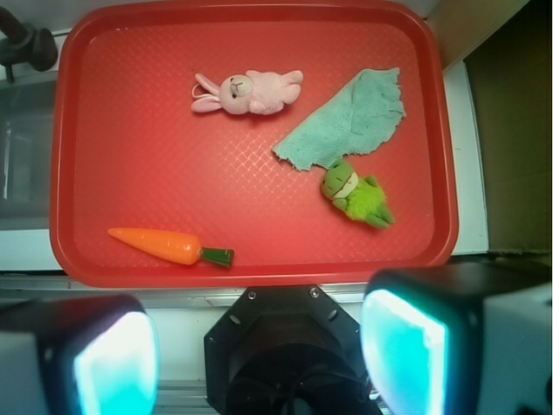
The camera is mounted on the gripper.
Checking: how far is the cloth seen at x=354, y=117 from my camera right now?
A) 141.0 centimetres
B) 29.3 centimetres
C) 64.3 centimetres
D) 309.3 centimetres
B
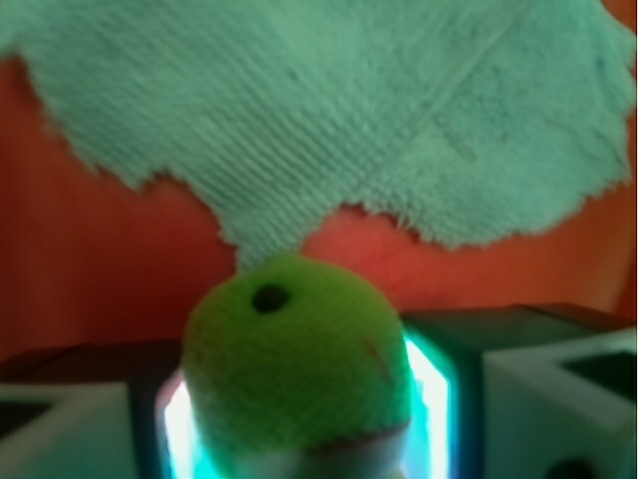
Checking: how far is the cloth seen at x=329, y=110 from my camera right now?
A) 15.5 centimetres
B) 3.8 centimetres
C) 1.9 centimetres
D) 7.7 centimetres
D
